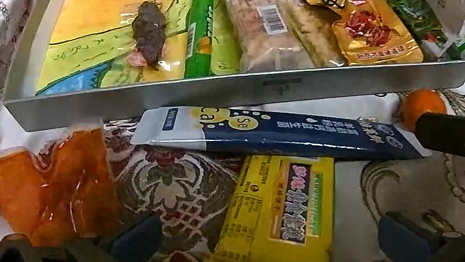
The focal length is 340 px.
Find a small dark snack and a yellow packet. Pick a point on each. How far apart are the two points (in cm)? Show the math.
Small dark snack: pixel (149, 31), depth ~ 24.1 cm
Yellow packet: pixel (280, 222), depth ~ 15.2 cm
Gap across the image ~ 15.3 cm
Depth gap = 24.1 - 15.2 = 8.9 cm
Distance = sqrt(gap across the image**2 + depth gap**2) = sqrt(15.3**2 + 8.9**2) = 17.7 cm
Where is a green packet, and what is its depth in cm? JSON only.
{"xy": [411, 11], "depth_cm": 23.8}
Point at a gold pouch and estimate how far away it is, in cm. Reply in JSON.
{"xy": [365, 27], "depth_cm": 23.9}
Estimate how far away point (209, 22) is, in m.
0.244
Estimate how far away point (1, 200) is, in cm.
10.9
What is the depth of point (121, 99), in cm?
18.8
